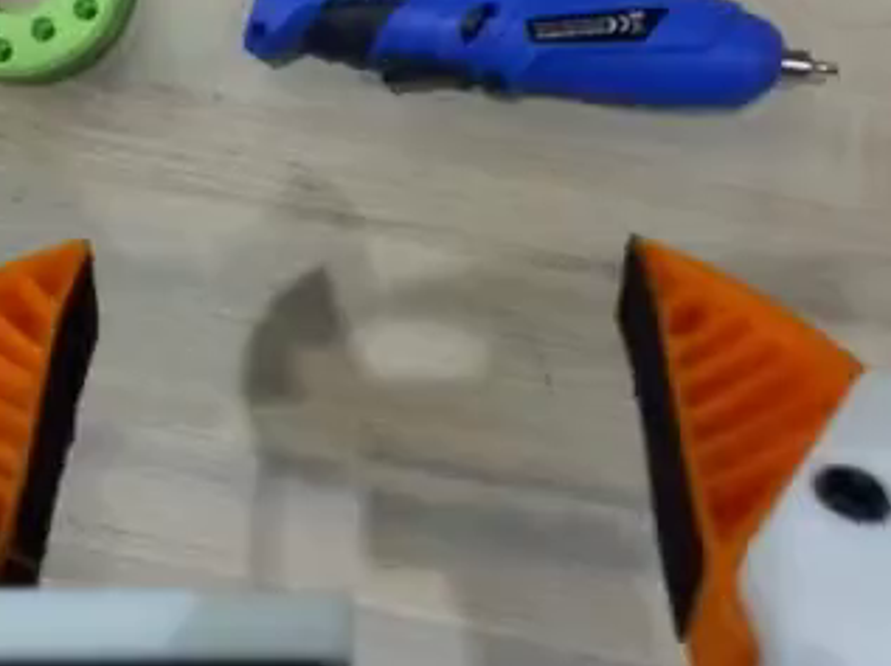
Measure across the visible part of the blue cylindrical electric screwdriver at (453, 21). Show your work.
True size ~ 20.2 cm
Edges: (248, 6), (786, 46)
Size in the image = sqrt((786 - 248)**2 + (46 - 6)**2) = 539 px
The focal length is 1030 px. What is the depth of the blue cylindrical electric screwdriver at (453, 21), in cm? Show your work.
Distance from the camera = focal length * true size / size in the image = 1030 * 20.2 / 539 = 38.6 cm
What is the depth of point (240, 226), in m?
0.422
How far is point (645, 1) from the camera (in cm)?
37.9
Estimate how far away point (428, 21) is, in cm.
38.8
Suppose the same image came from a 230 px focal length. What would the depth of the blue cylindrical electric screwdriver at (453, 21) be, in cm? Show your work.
Distance from the camera = focal length * true size / size in the image = 230 * 20.2 / 539 = 8.6 cm
